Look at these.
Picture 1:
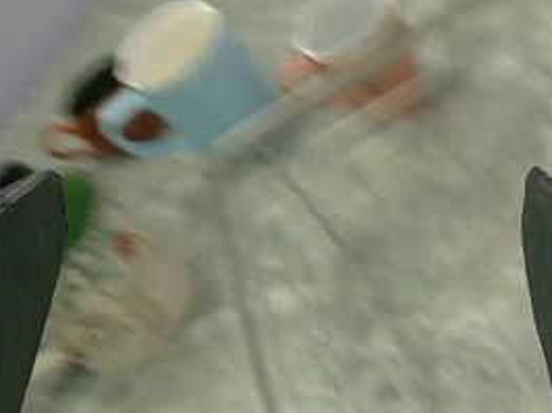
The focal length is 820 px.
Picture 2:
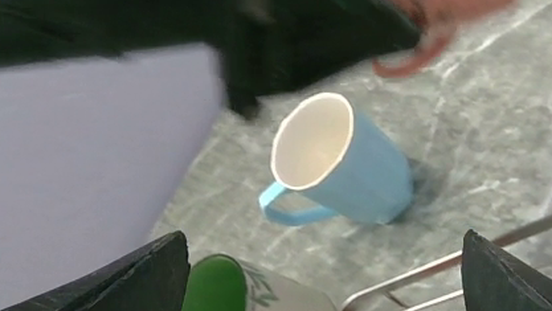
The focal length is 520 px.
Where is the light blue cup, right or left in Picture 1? left
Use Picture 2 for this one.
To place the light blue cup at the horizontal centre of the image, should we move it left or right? left
